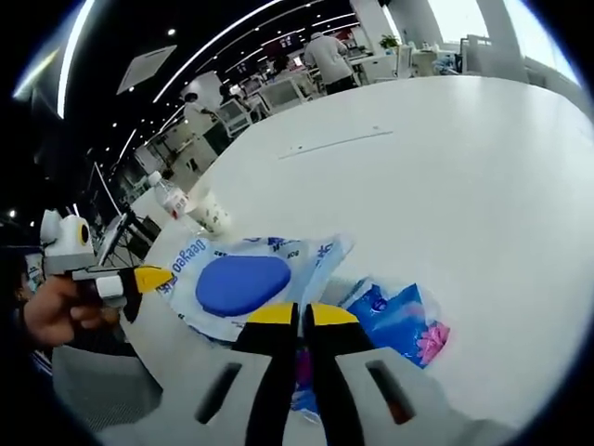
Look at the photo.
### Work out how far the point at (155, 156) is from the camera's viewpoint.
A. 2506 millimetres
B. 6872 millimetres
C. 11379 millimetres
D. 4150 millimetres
D

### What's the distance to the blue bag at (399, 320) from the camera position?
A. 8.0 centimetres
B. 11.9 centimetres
B

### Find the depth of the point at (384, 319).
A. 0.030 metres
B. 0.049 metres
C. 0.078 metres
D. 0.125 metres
D

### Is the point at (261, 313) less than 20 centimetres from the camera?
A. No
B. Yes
B

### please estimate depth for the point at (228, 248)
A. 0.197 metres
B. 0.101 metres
A

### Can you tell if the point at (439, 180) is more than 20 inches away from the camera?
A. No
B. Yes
A

